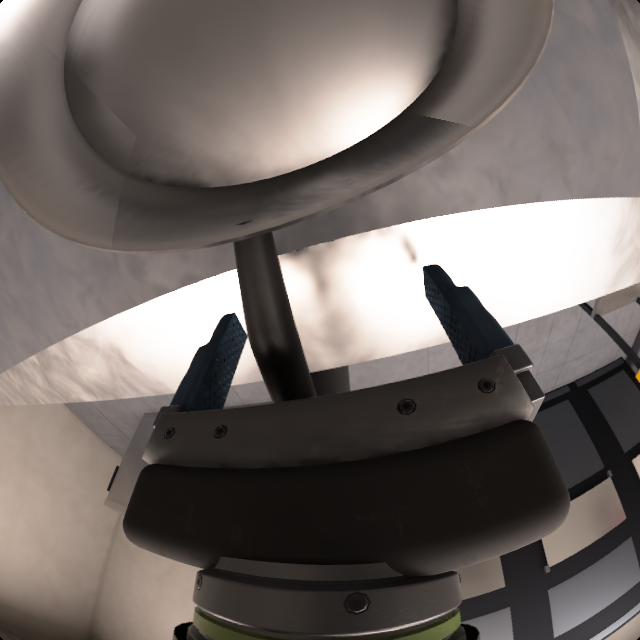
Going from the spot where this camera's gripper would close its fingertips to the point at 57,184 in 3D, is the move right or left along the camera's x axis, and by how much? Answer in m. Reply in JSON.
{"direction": "left", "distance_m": 0.145}

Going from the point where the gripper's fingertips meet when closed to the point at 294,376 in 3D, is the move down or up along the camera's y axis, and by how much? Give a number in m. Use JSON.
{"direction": "down", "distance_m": 0.030}

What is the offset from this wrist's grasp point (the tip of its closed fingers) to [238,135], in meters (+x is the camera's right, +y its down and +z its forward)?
(-0.047, -0.086, -0.041)

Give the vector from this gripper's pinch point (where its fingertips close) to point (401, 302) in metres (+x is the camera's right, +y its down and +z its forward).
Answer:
(0.049, -0.002, 0.021)

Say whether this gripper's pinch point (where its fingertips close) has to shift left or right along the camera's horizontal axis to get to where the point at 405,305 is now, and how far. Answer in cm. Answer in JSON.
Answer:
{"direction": "right", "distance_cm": 5.3}

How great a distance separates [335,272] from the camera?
164mm

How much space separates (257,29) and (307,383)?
0.176 metres

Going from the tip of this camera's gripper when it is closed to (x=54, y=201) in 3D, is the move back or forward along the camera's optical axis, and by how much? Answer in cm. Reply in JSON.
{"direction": "back", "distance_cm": 7.5}

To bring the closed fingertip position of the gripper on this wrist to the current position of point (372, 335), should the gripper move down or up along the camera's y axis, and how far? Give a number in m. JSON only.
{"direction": "down", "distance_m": 0.021}

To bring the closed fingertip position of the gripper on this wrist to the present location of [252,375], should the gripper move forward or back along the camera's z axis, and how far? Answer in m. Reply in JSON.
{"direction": "forward", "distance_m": 0.064}

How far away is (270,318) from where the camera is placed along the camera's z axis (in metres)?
0.090

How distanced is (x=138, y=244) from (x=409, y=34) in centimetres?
16.2

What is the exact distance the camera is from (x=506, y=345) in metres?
0.077

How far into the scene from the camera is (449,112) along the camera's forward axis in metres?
0.070

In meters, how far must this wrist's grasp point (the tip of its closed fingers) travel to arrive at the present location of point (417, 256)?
0.062

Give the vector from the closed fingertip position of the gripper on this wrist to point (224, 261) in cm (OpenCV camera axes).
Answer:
(-6.3, -2.6, 0.2)

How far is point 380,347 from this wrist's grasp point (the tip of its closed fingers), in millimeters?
66

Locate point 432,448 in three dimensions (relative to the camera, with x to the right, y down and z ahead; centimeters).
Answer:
(2.4, 2.7, 4.9)

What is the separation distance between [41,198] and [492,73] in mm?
205

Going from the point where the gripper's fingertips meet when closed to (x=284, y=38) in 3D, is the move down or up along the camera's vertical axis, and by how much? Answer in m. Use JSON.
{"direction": "up", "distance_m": 0.130}
